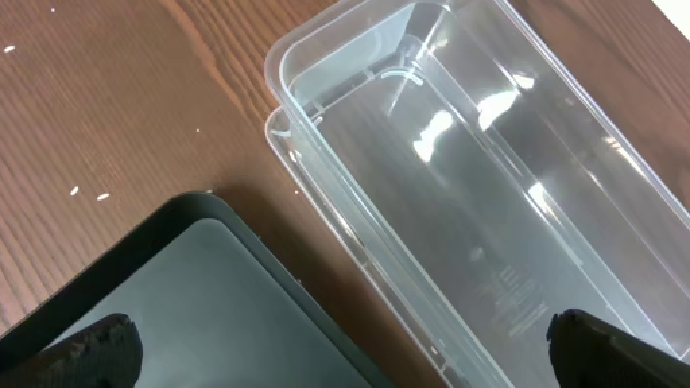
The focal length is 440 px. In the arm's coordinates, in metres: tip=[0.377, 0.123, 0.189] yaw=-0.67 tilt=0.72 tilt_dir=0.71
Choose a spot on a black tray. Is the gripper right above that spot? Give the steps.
Black tray: pixel (193, 208)
Where the gripper would land: (290, 306)
Offset right in the image ≈ -0.064 m
Offset up in the image ≈ 0.060 m
Image right, in the arm's axes = (cos(yaw), sin(yaw)) = (cos(-0.67), sin(-0.67)) = (0.784, -0.621)
Image up, in the arm's axes = (-sin(yaw), cos(yaw)) = (0.621, 0.784)
Move = offset right × image right + offset up × image up = -0.064 × (0.784, -0.621) + 0.060 × (0.621, 0.784) = (-0.013, 0.087) m
Goal = tip + move = (0.377, 0.123) + (-0.013, 0.087) = (0.364, 0.210) m
Distance to move = √((-0.013)² + 0.087²) = 0.088 m
Lined up (within 0.02 m)? 0.088 ≥ 0.02, so no
